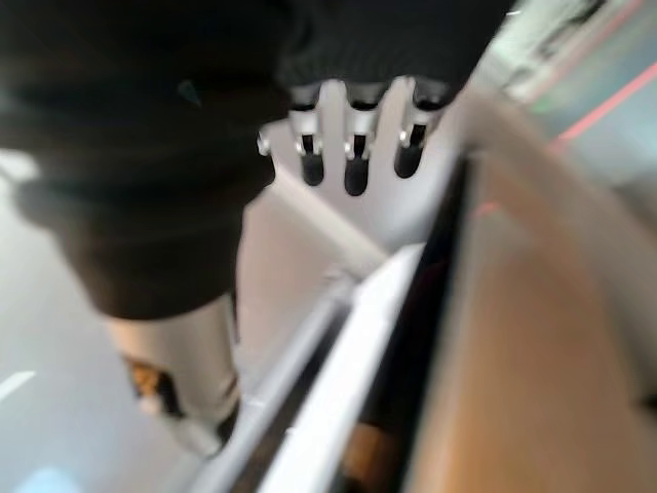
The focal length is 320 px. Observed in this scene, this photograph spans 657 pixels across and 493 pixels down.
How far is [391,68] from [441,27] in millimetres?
13

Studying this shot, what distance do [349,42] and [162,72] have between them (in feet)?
0.159

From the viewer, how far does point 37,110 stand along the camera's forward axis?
85 millimetres

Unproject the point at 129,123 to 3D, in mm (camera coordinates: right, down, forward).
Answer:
(-51, -39, 91)

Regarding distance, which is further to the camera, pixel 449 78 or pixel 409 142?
pixel 409 142

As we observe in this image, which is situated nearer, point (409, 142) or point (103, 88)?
point (103, 88)

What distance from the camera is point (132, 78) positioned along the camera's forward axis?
8.3 centimetres

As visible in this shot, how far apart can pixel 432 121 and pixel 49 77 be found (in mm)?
141

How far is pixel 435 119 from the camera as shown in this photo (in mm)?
149

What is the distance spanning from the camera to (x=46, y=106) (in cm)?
8.4

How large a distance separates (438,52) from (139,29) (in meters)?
0.070

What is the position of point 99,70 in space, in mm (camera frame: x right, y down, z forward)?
(-52, -47, 79)

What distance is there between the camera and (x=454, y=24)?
0.071 metres

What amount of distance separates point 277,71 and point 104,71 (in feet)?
0.140

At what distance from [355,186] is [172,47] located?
136 mm

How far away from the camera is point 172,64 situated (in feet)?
0.276

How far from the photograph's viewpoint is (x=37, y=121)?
87mm

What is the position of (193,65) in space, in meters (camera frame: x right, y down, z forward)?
(-0.032, -0.052, 0.086)

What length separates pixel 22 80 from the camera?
0.260 feet

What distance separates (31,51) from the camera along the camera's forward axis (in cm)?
7.4
